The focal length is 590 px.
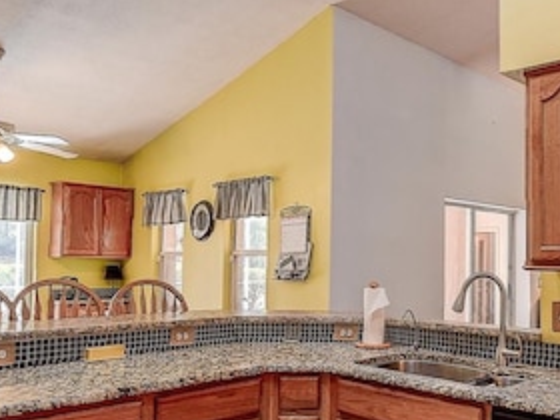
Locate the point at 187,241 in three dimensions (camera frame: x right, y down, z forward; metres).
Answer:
(-0.87, 0.32, 5.90)

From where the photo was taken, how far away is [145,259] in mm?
6699

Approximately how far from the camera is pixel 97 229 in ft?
21.8

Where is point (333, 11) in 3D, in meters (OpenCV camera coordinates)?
(0.41, -1.43, 4.37)

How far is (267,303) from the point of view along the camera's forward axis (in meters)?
4.76

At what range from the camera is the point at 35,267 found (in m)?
6.61

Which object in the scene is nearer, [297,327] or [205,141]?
[297,327]

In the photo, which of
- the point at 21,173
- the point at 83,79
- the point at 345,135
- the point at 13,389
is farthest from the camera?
the point at 21,173

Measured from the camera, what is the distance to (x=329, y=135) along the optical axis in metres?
4.29

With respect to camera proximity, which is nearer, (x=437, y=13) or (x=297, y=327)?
(x=297, y=327)

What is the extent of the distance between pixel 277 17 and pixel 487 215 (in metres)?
2.91

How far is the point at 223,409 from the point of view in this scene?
7.77 feet

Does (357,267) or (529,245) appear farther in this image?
(357,267)

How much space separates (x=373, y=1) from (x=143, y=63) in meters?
1.90

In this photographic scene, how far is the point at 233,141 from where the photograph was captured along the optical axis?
536 centimetres

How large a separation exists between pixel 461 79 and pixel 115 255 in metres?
4.08

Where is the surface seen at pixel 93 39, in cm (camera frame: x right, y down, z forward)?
(-131, -122, 456)

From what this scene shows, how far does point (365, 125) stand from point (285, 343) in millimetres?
2007

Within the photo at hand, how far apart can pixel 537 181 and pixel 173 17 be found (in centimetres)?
300

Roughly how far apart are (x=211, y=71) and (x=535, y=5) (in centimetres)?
328

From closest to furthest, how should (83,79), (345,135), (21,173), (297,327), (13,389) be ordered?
(13,389) < (297,327) < (345,135) < (83,79) < (21,173)

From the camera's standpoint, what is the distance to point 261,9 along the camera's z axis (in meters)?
4.38

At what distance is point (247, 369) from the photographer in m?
2.44
